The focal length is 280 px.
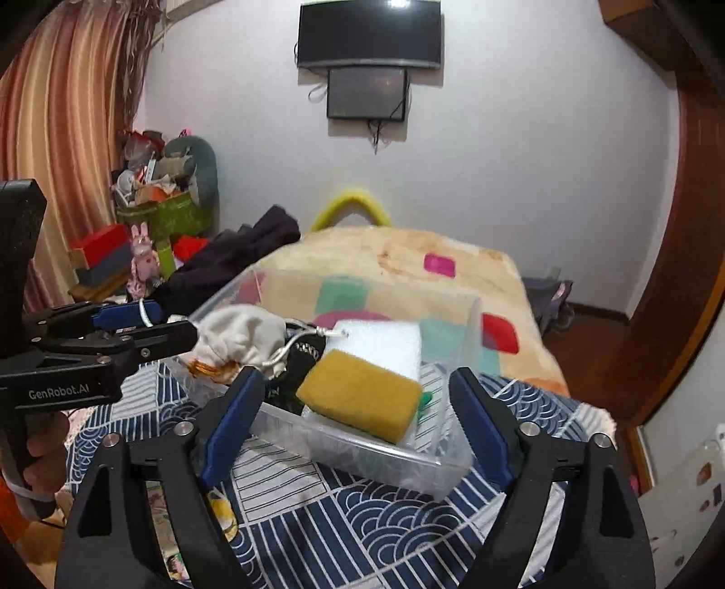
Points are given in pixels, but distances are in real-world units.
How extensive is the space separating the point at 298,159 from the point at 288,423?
155.8 centimetres

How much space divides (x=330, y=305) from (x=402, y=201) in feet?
4.246

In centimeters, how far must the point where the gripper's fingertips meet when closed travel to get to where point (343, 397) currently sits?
3.2

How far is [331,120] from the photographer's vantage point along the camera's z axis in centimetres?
126.6

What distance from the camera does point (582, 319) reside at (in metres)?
1.455

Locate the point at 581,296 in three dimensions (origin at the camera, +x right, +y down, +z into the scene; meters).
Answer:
(1.551, -0.035, 1.449)

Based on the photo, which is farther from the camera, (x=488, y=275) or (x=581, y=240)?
(x=581, y=240)

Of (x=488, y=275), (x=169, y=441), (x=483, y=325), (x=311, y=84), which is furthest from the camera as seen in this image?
(x=311, y=84)

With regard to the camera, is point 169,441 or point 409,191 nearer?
point 169,441

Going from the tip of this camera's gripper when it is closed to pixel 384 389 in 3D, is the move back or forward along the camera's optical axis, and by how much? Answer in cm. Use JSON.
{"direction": "forward", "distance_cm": 2.5}

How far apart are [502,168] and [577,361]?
1.128m

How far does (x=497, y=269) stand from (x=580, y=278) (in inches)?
50.12

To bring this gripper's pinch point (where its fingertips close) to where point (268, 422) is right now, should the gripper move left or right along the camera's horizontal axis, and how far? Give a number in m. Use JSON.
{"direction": "left", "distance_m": 0.060}

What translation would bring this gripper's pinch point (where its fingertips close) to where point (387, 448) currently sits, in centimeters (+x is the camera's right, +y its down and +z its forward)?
(1.7, 4.4, 0.8)

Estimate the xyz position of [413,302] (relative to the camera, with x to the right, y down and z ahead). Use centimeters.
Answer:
(5.7, 0.1, 26.8)

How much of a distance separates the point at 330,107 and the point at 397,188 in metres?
0.564

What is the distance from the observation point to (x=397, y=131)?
48.65 inches

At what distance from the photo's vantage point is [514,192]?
1.256 m

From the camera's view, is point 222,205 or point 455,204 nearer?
point 455,204

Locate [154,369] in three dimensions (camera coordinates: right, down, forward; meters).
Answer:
(-0.250, 0.085, 0.278)

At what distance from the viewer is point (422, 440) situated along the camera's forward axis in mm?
204

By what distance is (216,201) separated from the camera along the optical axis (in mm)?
1640

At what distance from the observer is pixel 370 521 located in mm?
154

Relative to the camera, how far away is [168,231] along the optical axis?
131.4cm

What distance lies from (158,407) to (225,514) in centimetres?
14.8

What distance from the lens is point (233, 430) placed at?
0.078 metres

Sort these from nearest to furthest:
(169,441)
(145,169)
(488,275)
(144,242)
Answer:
1. (169,441)
2. (488,275)
3. (144,242)
4. (145,169)
